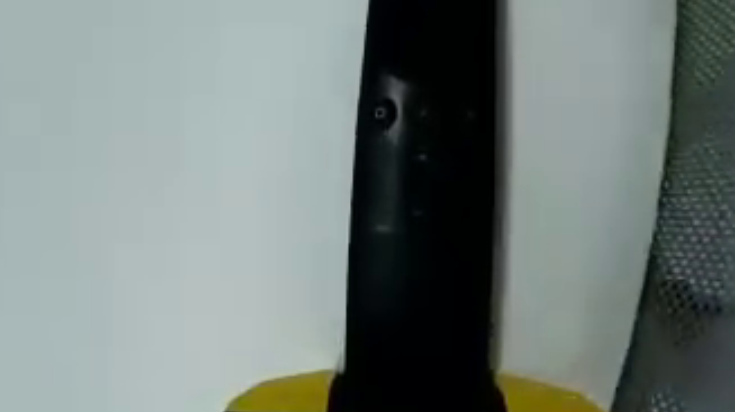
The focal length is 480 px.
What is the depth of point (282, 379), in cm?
9.5
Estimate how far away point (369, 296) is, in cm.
11.0
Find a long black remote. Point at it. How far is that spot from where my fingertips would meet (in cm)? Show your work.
Where the fingertips would meet: pixel (416, 320), depth ~ 12.4 cm
Long black remote: pixel (416, 379), depth ~ 10.6 cm
Forward = object depth - fingertip depth = 10.6 - 12.4 = -1.8 cm
Right of the fingertips ~ 0.0 cm
Down from the fingertips ~ 0.9 cm
Straight-line distance = sqrt(forward**2 + right**2 + down**2) = sqrt((-1.8)**2 + 0.0**2 + 0.9**2) = 2.0 cm
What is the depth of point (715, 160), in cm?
15.0
